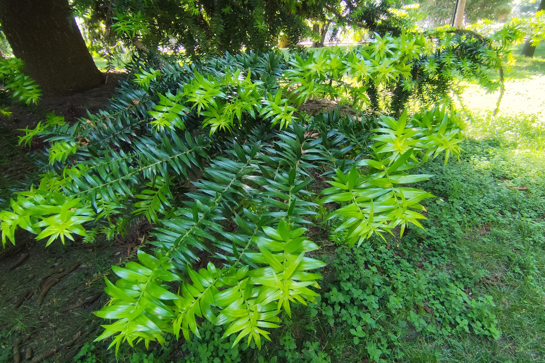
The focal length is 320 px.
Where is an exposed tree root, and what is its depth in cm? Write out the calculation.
Pixel: (54, 282)
Opposite edges: (38, 297), (77, 262)
Apparent size = √((77 − 38)² + (297 − 262)²) = 52 px
Physical size ≈ 18.0 cm
Distance from the camera = focal length × physical size ÷ apparent size = 320 × 18.0 ÷ 52 = 110.8 cm
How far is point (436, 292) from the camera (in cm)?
111.2
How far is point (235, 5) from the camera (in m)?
1.191
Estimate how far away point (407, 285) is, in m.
1.124
